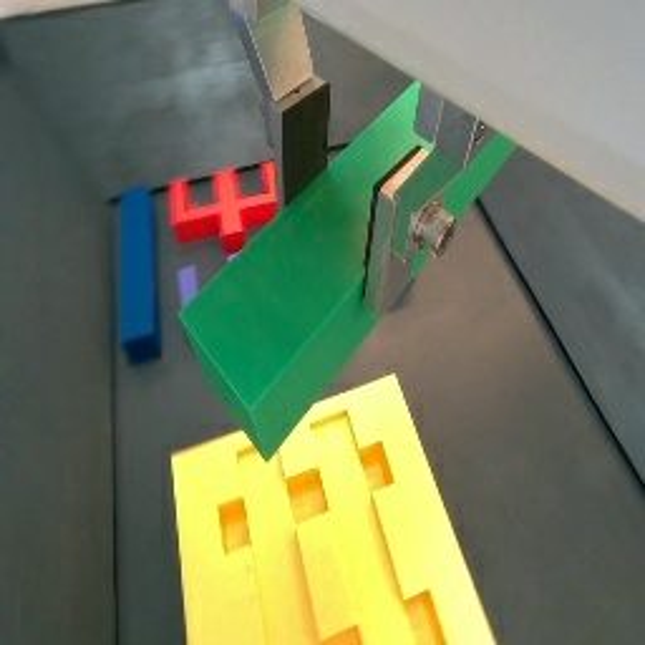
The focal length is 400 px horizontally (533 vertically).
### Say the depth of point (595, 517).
0.403 m.

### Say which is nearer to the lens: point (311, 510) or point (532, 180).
Point (311, 510).

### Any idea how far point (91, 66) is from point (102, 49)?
0.024 m.

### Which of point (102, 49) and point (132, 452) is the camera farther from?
Point (102, 49).

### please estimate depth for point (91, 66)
0.555 m.

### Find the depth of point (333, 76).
0.672 m.

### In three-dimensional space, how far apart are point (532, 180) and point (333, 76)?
0.342 m.

